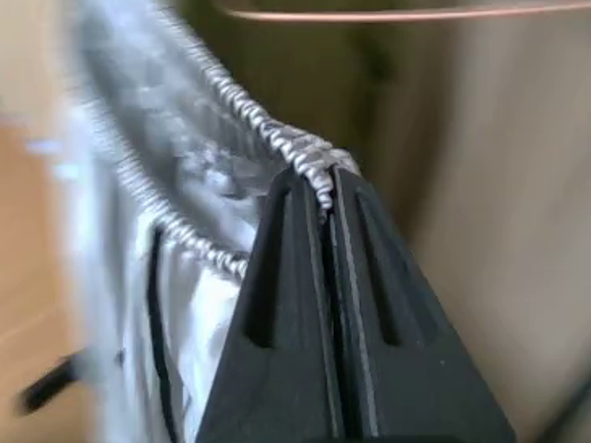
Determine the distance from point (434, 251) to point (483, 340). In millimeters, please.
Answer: approx 169 mm
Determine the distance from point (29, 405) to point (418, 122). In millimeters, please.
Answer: approx 896 mm
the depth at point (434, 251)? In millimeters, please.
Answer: Its depth is about 834 mm.
